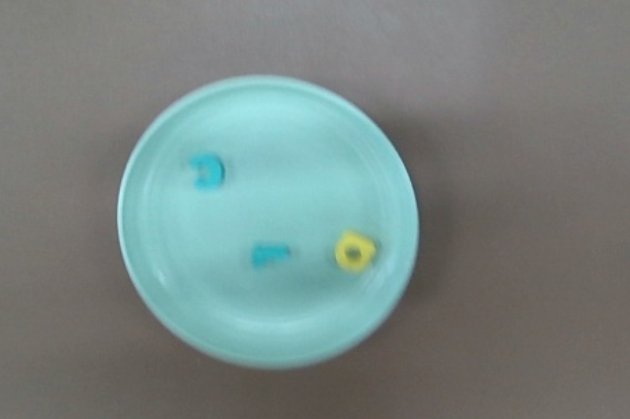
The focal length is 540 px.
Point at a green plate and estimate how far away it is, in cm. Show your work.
Position in the image: (262, 188)
Opposite edges: (119, 222), (417, 222)
Span in pixels = 417 − 119 = 298 px
Actual span ≈ 19.6 cm
Distance = focal length × actual span / span in pixels = 540 × 19.6 / 298 = 35.5 cm
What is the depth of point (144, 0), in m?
0.340
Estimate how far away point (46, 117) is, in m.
0.363
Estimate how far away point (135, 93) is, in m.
0.357
